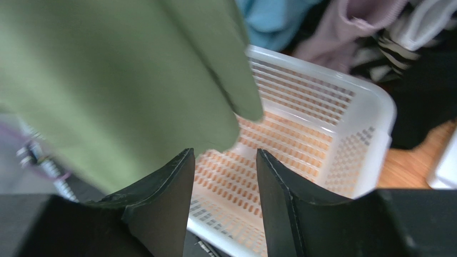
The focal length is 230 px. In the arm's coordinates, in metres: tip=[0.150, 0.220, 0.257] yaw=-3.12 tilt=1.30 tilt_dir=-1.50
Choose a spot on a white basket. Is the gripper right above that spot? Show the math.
White basket: at (375, 107)
Where the gripper would land: (250, 198)
Error right in the image: about 0.177 m
Error up in the image: about 0.102 m
Image right, in the arm's axes = (cos(yaw), sin(yaw)) = (cos(-3.12), sin(-3.12)) = (-1.000, -0.022)
Image up, in the arm's axes = (-sin(yaw), cos(yaw)) = (0.022, -1.000)
Move = error right * image right + error up * image up = 0.177 * (-1.000, -0.022) + 0.102 * (0.022, -1.000) = (-0.175, -0.106) m
Goal = tip + move = (0.150, 0.220) + (-0.175, -0.106) = (-0.025, 0.114) m
Length of the move = sqrt((-0.175)^2 + (-0.106)^2) = 0.205 m
Lined up (within 0.02 m)? 0.205 >= 0.02, so no
